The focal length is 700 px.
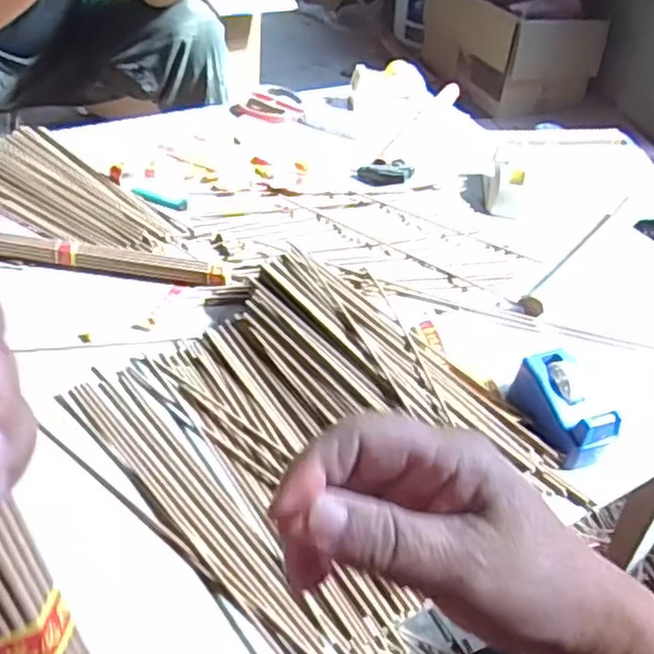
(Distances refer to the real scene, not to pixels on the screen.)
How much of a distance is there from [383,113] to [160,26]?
0.427 m

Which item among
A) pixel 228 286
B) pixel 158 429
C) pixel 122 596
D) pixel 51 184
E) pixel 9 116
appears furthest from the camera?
pixel 9 116

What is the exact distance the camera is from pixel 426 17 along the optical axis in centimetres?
232.0

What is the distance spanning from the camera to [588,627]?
22.8 centimetres

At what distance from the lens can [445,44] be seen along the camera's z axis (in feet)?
7.406

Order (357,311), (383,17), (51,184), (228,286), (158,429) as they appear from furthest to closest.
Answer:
(383,17) > (51,184) > (228,286) > (357,311) > (158,429)

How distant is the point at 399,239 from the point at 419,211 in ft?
0.229

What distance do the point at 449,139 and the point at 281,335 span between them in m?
0.533

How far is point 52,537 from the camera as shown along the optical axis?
0.502 meters

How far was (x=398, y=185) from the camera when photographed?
91.3 cm

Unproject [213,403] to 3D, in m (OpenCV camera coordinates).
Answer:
(-0.100, 0.067, 0.617)

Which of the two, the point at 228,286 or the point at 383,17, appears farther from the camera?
the point at 383,17

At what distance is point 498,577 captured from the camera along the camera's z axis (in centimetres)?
21.1

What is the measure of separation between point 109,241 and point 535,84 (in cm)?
162.8

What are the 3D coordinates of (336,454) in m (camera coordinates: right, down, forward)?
(0.003, 0.041, 0.226)

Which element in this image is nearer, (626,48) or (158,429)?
(158,429)

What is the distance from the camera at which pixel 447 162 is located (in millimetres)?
987

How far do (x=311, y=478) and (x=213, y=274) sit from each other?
52.3cm

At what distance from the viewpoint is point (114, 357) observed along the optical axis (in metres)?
0.646

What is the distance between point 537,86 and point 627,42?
319 millimetres

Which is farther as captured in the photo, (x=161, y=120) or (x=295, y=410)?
(x=161, y=120)

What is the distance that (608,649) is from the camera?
23.0 centimetres

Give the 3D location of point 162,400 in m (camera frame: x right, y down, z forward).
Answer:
(-0.143, 0.064, 0.614)
